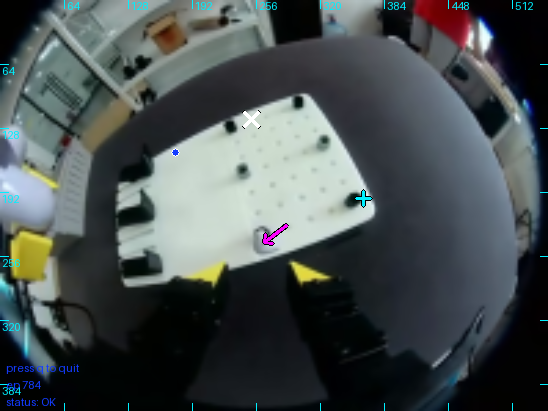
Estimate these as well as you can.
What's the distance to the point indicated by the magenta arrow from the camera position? about 12 centimeters
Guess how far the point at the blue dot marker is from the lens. about 20 centimeters
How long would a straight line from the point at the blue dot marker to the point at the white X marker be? about 10 centimeters
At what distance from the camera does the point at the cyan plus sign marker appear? about 14 centimeters
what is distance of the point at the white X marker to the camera about 19 centimeters
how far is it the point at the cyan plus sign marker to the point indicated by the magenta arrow about 10 centimeters
